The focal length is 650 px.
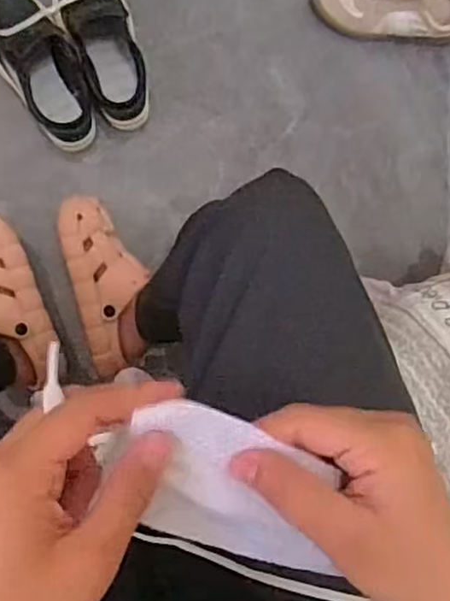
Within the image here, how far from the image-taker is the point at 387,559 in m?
0.24

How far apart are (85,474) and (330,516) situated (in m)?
0.10

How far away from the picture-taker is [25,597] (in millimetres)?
221

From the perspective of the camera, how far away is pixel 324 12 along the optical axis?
97.1 centimetres

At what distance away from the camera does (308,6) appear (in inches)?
38.76

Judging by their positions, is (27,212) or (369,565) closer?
(369,565)

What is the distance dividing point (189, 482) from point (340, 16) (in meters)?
0.88

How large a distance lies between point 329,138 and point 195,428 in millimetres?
795

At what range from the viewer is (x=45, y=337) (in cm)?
82.6

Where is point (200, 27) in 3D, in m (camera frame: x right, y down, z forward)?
(-0.038, -0.412, 0.973)

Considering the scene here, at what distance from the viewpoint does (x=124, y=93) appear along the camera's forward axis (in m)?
0.93

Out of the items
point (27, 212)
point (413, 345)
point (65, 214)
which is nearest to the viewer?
point (413, 345)

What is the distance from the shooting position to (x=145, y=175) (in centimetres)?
95.7

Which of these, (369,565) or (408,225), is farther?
(408,225)

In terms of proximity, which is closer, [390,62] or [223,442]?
[223,442]

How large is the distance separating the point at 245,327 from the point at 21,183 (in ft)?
1.98

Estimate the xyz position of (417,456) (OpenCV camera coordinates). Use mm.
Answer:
(72, 58, 245)

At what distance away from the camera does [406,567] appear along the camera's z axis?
0.24 meters

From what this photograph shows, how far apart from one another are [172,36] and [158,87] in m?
0.08

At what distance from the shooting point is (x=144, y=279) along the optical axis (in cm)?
83.1

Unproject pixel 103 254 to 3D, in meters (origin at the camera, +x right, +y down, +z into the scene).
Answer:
(-0.155, -0.059, 0.828)

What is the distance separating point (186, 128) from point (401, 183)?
13.11 inches

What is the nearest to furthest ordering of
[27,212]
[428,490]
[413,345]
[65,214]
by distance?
1. [428,490]
2. [413,345]
3. [65,214]
4. [27,212]
